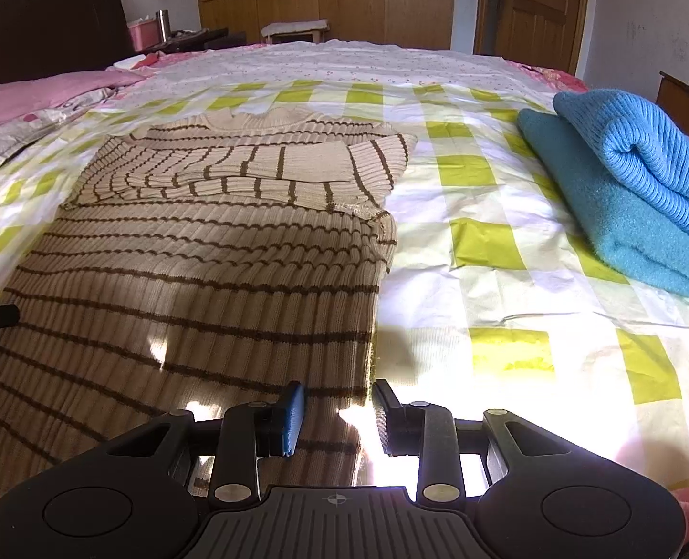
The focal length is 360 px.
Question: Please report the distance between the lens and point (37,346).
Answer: 189 millimeters

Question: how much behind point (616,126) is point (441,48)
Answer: 1744 millimeters

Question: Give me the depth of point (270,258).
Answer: 233 millimeters

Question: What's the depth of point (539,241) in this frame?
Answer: 270 millimeters

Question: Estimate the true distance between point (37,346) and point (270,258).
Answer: 195 millimeters

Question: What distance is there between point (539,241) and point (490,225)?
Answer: 46 millimeters

